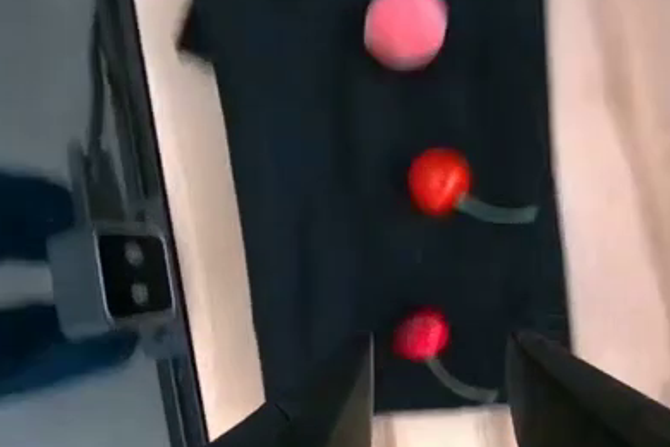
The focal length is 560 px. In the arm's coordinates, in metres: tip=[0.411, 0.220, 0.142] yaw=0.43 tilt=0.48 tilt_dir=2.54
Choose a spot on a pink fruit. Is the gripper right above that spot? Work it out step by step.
Pink fruit: at (404, 19)
Where the gripper would land: (501, 317)
Gap right in the image ≈ -0.037 m
Gap up in the image ≈ 0.121 m
Image right, in the arm's axes = (cos(yaw), sin(yaw)) = (cos(0.43), sin(0.43)) = (0.909, 0.417)
Image up, in the arm's axes = (-sin(yaw), cos(yaw)) = (-0.417, 0.909)
Move = gap right × image right + gap up × image up = -0.037 × (0.909, 0.417) + 0.121 × (-0.417, 0.909) = (-0.084, 0.095) m
New position = tip + move = (0.411, 0.220) + (-0.084, 0.095) = (0.327, 0.315) m
Distance to move = √((-0.084)² + 0.095²) = 0.127 m
Lined up (within 0.02 m)? 0.127 ≥ 0.02, so no
